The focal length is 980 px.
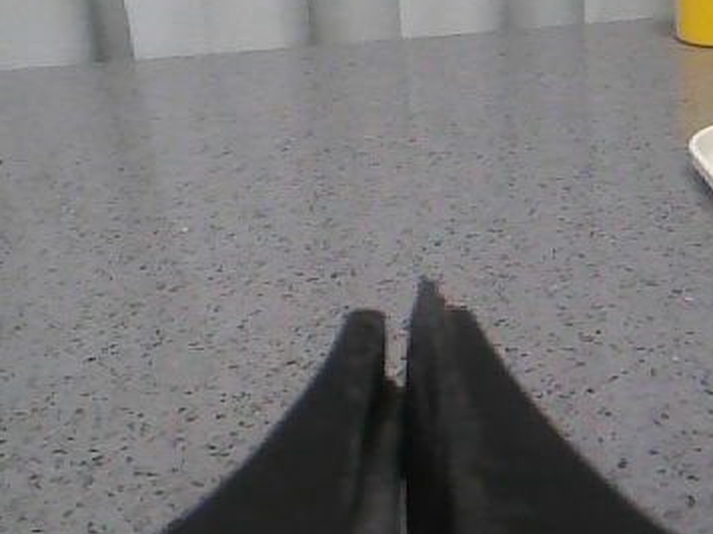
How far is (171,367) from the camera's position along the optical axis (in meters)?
0.325

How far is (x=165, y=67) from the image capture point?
705 millimetres

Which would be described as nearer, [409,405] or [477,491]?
[477,491]

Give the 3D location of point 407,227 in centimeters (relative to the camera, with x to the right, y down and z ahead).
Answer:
(2.1, -1.6, 40.2)

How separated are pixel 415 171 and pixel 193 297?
14.0 centimetres

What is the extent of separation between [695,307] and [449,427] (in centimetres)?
25.1

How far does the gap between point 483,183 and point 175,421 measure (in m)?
0.195

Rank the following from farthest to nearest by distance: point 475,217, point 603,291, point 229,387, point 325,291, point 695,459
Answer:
point 475,217 > point 325,291 > point 603,291 > point 229,387 > point 695,459

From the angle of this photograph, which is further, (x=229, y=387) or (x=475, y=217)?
(x=475, y=217)

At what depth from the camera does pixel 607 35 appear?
0.664m

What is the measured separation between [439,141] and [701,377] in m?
0.240

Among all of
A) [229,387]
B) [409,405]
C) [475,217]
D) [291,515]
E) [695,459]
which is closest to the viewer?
[291,515]

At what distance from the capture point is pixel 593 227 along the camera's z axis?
38.3cm

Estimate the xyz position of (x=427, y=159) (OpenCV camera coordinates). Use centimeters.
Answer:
(3.4, -5.2, 47.4)

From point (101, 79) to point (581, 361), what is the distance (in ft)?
1.613

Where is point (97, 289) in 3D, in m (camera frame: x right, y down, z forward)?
(-0.098, 0.008, 0.383)

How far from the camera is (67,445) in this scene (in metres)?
0.293

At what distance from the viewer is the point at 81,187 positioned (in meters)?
0.492

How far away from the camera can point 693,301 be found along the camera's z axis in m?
0.324

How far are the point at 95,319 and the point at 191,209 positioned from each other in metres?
0.099

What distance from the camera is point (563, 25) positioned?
705mm

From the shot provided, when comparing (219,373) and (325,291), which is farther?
(325,291)

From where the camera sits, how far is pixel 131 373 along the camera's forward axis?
0.324 meters
